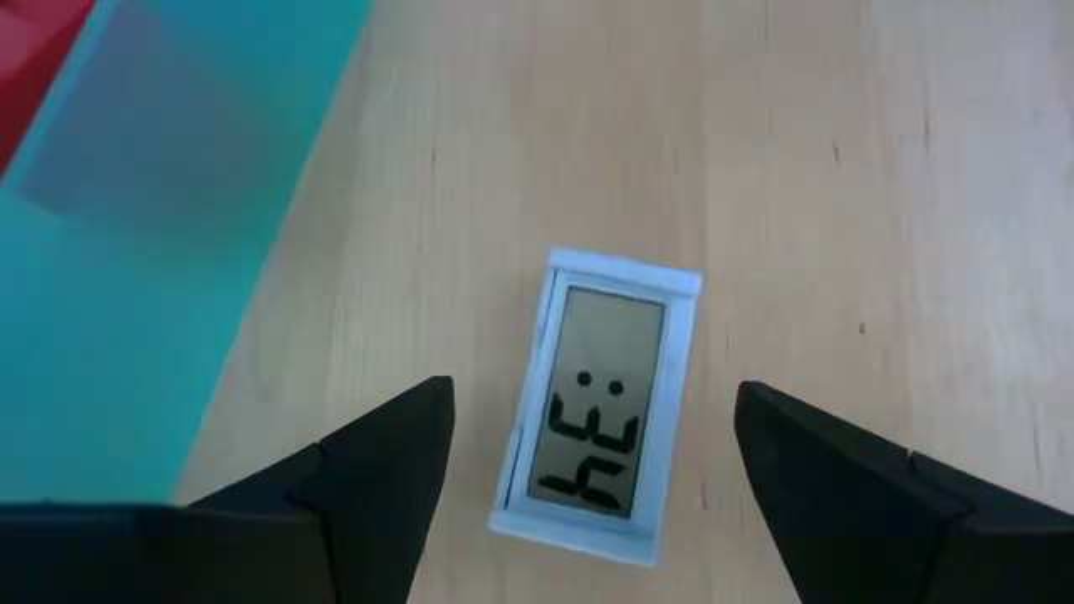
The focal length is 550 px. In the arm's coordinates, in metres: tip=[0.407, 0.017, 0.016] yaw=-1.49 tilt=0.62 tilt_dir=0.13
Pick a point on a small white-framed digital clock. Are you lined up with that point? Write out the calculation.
Small white-framed digital clock: at (591, 447)
Spot straight below the gripper: (590, 405)
Error right in the picture ≈ 0.000 m
Error up in the picture ≈ -0.008 m
Picture right, in the arm's axes = (cos(yaw), sin(yaw)) = (cos(-1.49), sin(-1.49)) = (0.081, -0.997)
Picture up, in the arm's axes = (-sin(yaw), cos(yaw)) = (0.997, 0.081)
Move = error right × picture right + error up × picture up = 0.000 × (0.081, -0.997) + (-0.008) × (0.997, 0.081) = (-0.008, -0.001) m
New position = tip + move = (0.407, 0.017) + (-0.008, -0.001) = (0.399, 0.016) m
Length of the move = √((-0.008)² + (-0.001)²) = 0.008 m
Lined up (within 0.02 m)? 0.008 < 0.02, so yes
